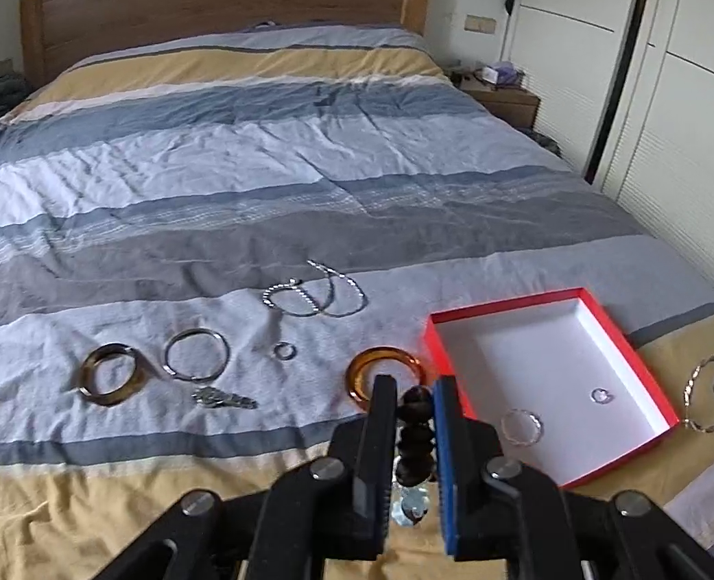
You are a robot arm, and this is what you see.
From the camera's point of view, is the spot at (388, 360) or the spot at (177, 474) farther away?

spot at (388, 360)

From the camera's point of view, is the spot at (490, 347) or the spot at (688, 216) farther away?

spot at (688, 216)

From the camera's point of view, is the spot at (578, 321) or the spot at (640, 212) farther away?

spot at (640, 212)

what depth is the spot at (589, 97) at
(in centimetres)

138.4

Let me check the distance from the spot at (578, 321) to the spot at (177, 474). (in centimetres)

46.1

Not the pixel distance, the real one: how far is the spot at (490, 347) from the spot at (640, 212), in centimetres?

126.8

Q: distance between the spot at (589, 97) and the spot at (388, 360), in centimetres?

156.4

